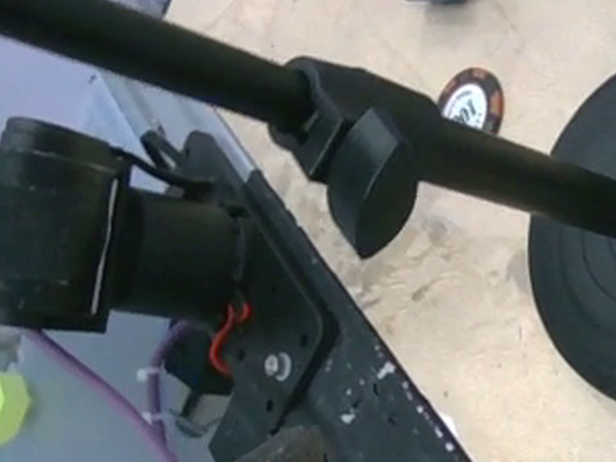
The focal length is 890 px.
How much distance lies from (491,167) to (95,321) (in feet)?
0.864

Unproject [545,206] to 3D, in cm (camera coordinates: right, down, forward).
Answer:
(6.1, -0.7, 22.4)

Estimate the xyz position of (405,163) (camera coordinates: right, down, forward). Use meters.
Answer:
(0.019, -0.013, 0.172)

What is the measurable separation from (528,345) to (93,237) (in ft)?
0.660

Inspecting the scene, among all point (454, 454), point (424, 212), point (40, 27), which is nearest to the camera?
point (40, 27)

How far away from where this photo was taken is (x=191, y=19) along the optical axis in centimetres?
62.0

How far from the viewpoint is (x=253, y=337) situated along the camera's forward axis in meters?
0.461

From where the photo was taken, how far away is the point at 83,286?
1.357 feet

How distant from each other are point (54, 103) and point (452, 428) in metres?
0.489

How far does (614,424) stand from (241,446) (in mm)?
229

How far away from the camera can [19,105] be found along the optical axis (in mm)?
725

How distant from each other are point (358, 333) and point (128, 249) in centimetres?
11.7

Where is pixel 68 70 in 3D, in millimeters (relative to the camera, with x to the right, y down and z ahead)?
(-170, -115, 727)

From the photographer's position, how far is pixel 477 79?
365 millimetres

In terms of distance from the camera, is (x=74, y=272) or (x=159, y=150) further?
(x=159, y=150)

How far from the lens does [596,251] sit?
0.279 metres

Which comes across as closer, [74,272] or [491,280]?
[491,280]

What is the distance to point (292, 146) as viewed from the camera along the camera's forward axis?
7.51 inches

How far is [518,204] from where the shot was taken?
0.222 m

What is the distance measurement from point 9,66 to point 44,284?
13.70 inches

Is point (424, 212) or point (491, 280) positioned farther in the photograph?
point (424, 212)

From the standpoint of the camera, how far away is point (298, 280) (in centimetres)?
43.8

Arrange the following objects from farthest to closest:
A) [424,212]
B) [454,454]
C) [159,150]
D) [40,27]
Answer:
1. [159,150]
2. [424,212]
3. [454,454]
4. [40,27]
